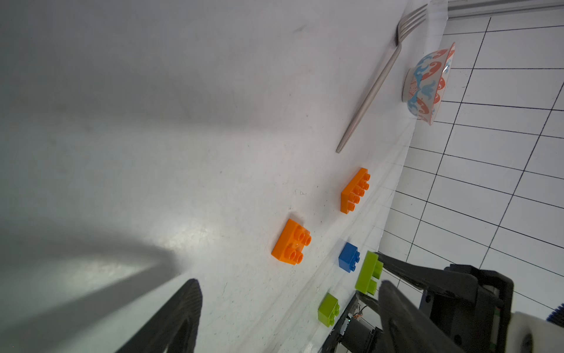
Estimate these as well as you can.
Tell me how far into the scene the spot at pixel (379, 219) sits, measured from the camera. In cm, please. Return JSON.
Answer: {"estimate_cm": 52.9}
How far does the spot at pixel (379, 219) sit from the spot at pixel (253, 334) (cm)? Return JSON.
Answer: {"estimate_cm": 44.2}
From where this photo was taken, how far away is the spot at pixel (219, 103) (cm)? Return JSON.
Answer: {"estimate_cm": 9.2}
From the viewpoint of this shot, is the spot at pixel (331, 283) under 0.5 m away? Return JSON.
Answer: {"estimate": true}
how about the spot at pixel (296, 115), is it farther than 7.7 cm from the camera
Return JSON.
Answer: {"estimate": true}
